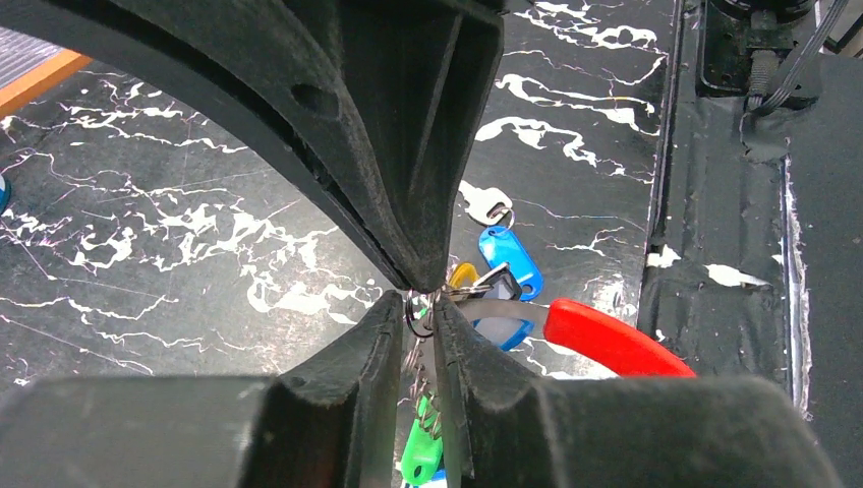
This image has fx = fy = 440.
Operator: To tow the red segment toward the nearer side edge of the picture, do you pull it left?
Robot: No
Operator: If someone said the red segment is nearer the camera than the blue-tagged key at (502, 249), would they be right or wrong?
Robot: Right
Operator: If the camera fired its flash, would the blue-tagged key at (502, 249) catch more of that light than the red segment?
Robot: No
Operator: Rotate the picture 90 degrees anticlockwise: which edge, top or bottom, is the red segment now closer to?
Robot: Top
Operator: If the picture loses rows of pixels from its bottom, does the red segment outlast the blue-tagged key at (502, 249)?
Robot: No
